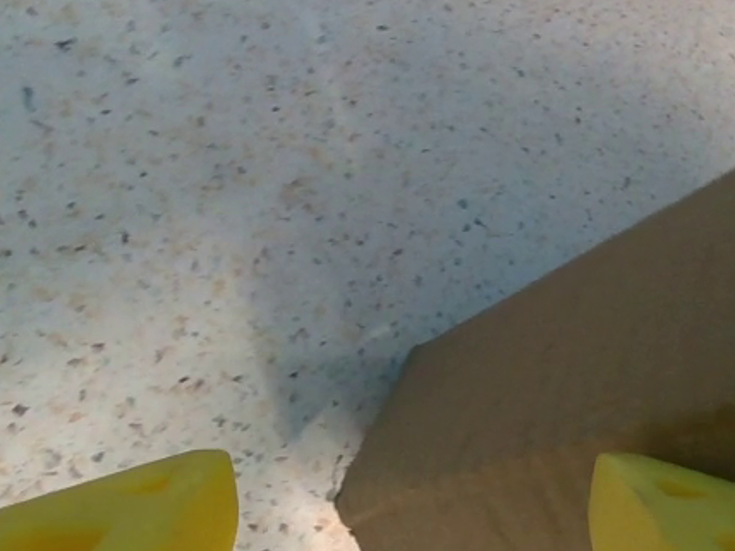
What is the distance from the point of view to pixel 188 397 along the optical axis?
16.8cm

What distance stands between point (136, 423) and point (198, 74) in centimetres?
9.7

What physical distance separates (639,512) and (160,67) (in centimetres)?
16.4

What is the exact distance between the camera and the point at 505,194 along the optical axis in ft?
0.828

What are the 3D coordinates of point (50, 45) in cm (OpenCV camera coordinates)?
(-8.0, -5.8, 16.9)

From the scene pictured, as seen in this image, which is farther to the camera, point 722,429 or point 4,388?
point 4,388

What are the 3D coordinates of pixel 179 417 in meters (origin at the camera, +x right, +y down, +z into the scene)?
(-0.045, 0.034, 0.166)

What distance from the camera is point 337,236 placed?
0.204 metres

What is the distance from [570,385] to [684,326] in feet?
0.077

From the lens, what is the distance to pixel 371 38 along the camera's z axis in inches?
9.19

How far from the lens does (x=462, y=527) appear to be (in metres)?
0.132

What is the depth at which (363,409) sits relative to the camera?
195 mm

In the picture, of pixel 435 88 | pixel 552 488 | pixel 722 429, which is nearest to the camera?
pixel 722 429

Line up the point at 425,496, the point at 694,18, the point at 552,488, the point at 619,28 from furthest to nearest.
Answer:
the point at 694,18, the point at 619,28, the point at 425,496, the point at 552,488

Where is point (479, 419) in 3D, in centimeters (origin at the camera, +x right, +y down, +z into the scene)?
(2.2, 2.8, 13.3)

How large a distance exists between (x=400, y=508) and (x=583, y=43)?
9.83 inches

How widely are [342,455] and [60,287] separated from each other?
85mm

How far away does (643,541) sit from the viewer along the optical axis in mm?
74

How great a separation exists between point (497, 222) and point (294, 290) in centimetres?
9.1

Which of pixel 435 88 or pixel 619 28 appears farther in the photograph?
pixel 619 28

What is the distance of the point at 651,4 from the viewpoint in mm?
363

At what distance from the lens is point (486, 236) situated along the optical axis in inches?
9.47
